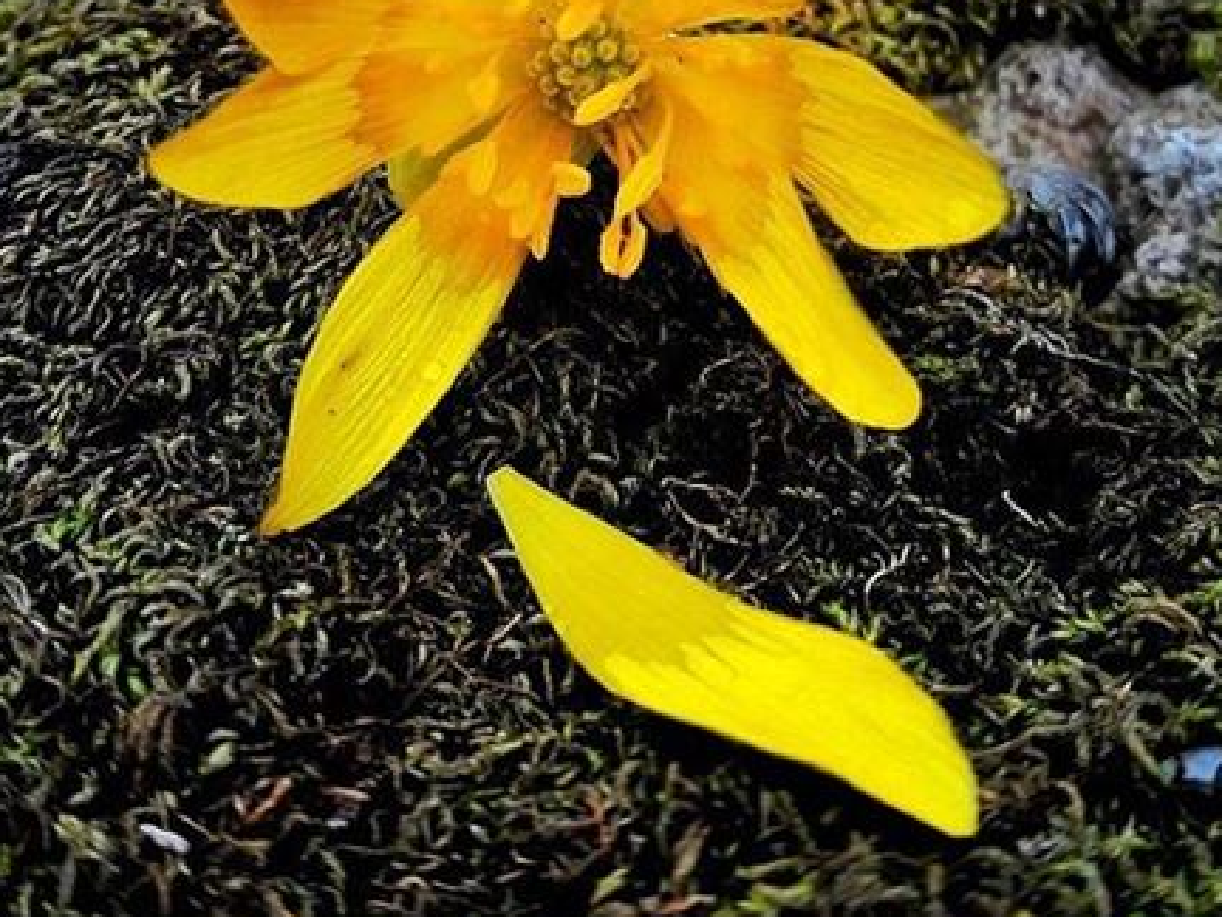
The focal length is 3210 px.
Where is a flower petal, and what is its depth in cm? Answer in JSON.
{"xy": [736, 660], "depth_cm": 14.2}
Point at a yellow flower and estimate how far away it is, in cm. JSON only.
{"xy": [567, 97], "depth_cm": 15.2}
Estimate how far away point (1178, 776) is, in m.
0.139
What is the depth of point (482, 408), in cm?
15.3
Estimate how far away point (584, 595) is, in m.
0.143
